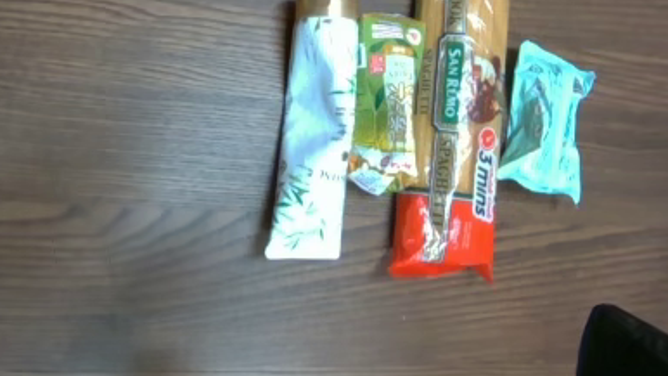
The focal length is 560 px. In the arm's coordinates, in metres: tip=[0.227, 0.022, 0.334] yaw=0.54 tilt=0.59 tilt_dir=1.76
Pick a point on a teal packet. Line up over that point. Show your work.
Teal packet: pixel (539, 163)
Spot straight below the gripper: (168, 221)
Gap right in the image ≈ 0.300 m
Gap up in the image ≈ 0.049 m
Image right, in the arm's axes = (cos(yaw), sin(yaw)) = (cos(0.54), sin(0.54)) = (0.858, 0.514)
Image up, in the arm's axes = (-sin(yaw), cos(yaw)) = (-0.514, 0.858)
Move = gap right × image right + gap up × image up = 0.300 × (0.858, 0.514) + 0.049 × (-0.514, 0.858) = (0.232, 0.196) m
Target = tip + move = (0.227, 0.022) + (0.232, 0.196) = (0.459, 0.218) m
Length of the move = √(0.232² + 0.196²) = 0.304 m
Lined up before moving (within 0.02 m)? 0.304 ≥ 0.02, so no
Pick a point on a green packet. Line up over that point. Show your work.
Green packet: pixel (393, 33)
Spot straight below the gripper: (168, 221)
Gap right in the image ≈ 0.165 m
Gap up in the image ≈ 0.147 m
Image right, in the arm's axes = (cos(yaw), sin(yaw)) = (cos(0.54), sin(0.54)) = (0.858, 0.514)
Image up, in the arm's axes = (-sin(yaw), cos(yaw)) = (-0.514, 0.858)
Move = gap right × image right + gap up × image up = 0.165 × (0.858, 0.514) + 0.147 × (-0.514, 0.858) = (0.066, 0.211) m
Target = tip + move = (0.227, 0.022) + (0.066, 0.211) = (0.293, 0.233) m
Length of the move = √(0.066² + 0.211²) = 0.221 m
Lined up before moving (within 0.02 m)? 0.221 ≥ 0.02, so no
